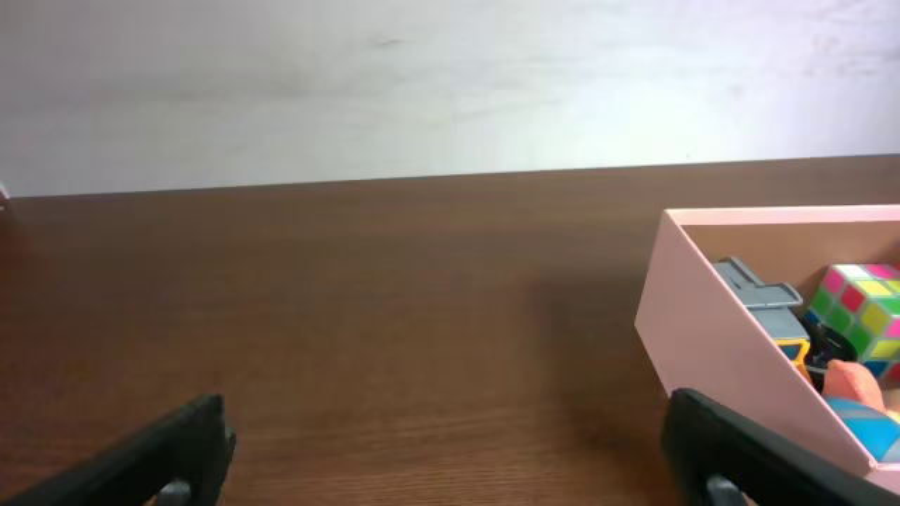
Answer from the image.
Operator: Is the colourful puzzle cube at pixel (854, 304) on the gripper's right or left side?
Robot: Right.
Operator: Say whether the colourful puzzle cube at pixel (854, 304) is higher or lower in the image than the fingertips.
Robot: Higher.
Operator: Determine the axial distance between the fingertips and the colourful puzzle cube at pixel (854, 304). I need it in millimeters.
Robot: About 186 millimeters.
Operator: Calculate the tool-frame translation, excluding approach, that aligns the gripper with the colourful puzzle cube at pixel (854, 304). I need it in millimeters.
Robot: 268 millimeters to the right; 91 millimeters down.
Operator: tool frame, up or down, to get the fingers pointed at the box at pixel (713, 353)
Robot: Down.
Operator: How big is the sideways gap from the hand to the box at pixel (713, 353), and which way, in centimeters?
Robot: 14 centimeters to the right.
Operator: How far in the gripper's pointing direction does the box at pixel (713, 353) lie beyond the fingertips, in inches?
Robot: About 5 inches.
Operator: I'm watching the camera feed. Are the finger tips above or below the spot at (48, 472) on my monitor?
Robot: Above.
